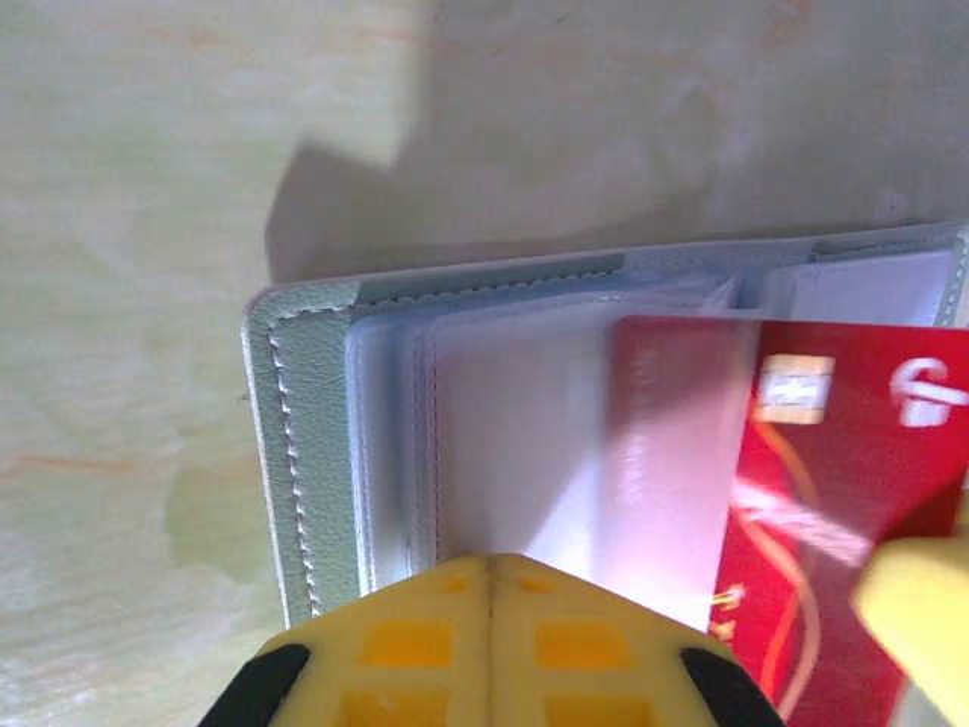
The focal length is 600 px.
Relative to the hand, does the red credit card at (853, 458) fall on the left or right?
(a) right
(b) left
a
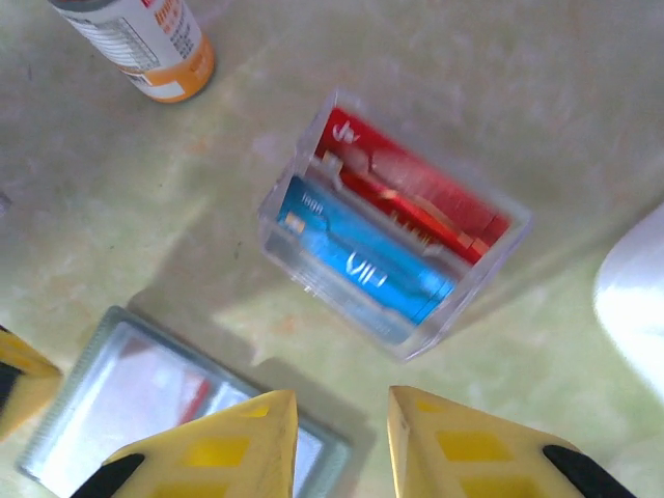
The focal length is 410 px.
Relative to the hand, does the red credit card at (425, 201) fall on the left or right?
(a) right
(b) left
a
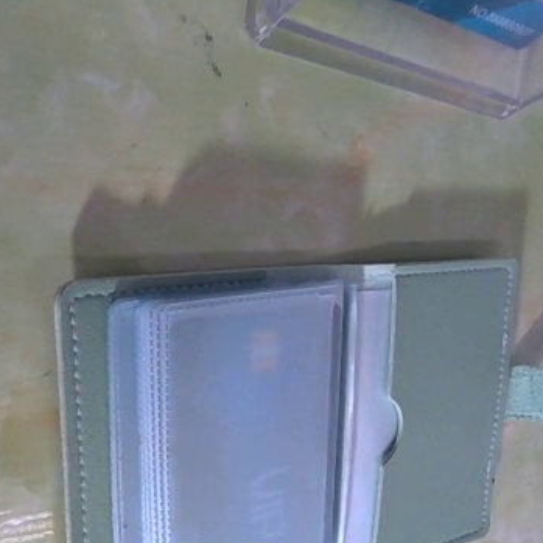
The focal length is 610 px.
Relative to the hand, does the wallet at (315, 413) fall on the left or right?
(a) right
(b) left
a
